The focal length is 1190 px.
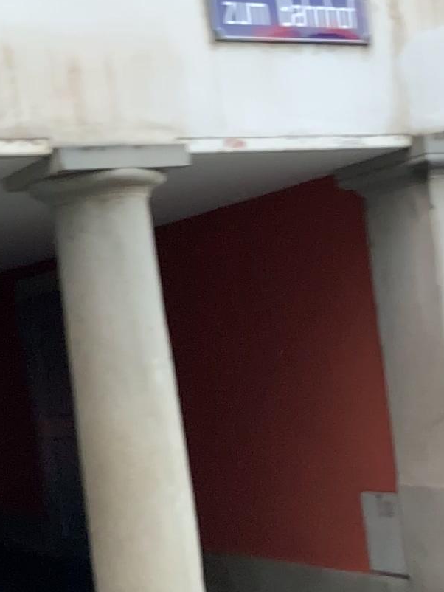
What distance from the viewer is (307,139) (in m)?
4.71

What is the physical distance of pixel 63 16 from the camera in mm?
4146

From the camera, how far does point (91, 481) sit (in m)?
4.14

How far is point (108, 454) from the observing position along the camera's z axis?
13.5ft

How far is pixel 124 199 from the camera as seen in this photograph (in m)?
4.21

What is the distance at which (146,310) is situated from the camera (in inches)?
166

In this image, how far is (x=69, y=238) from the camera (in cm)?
424

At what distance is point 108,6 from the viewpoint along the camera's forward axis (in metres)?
4.25
